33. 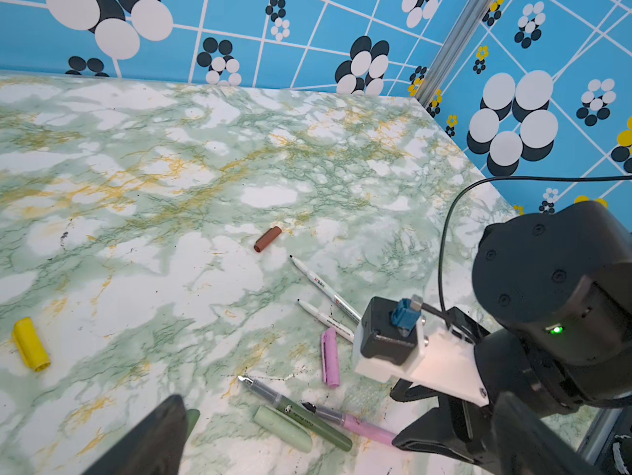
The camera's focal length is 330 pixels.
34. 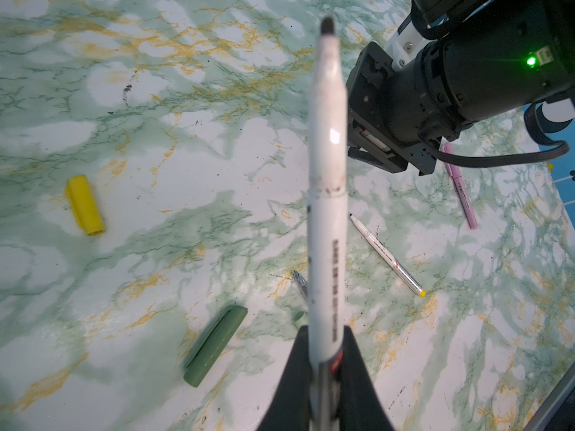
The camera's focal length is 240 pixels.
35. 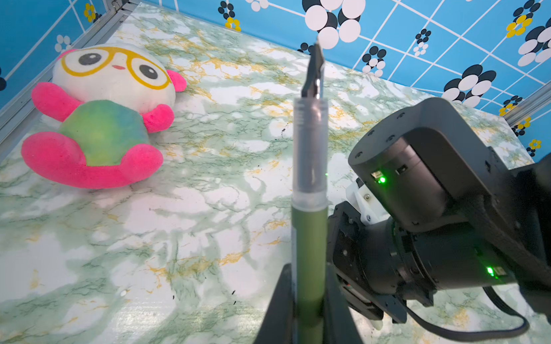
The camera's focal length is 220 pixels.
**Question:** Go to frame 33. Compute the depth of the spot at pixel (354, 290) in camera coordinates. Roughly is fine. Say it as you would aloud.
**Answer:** forty-two centimetres

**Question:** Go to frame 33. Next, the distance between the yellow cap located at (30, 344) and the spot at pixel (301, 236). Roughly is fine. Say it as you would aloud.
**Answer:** twenty-eight centimetres

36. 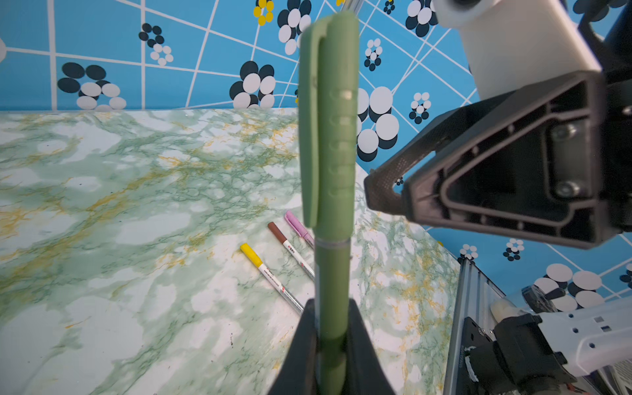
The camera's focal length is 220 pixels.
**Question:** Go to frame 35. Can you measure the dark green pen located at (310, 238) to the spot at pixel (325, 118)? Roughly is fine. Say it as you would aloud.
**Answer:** three centimetres

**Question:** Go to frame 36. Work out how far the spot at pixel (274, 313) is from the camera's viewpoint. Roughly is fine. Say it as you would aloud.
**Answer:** thirty-one centimetres

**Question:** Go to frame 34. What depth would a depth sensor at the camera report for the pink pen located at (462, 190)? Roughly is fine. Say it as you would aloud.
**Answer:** thirty-four centimetres

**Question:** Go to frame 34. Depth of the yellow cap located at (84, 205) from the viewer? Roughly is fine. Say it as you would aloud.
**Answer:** twenty centimetres

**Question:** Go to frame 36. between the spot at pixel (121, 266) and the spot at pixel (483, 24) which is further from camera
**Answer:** the spot at pixel (121, 266)

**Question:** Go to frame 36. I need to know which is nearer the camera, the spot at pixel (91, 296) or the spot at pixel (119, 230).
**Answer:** the spot at pixel (91, 296)

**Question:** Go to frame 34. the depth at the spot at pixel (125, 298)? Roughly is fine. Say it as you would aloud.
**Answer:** twenty centimetres

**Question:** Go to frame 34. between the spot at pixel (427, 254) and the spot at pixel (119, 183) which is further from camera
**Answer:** the spot at pixel (427, 254)

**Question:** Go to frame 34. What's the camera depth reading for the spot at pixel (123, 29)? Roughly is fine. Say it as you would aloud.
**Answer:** twenty-four centimetres

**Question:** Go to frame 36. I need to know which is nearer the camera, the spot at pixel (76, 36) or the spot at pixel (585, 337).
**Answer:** the spot at pixel (585, 337)

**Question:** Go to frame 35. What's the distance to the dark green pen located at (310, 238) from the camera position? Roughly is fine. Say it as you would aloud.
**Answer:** seven centimetres

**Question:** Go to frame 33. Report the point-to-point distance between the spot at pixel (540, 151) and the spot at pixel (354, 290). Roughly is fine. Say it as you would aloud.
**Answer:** fifty-eight centimetres

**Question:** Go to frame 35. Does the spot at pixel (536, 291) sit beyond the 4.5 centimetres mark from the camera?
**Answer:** yes

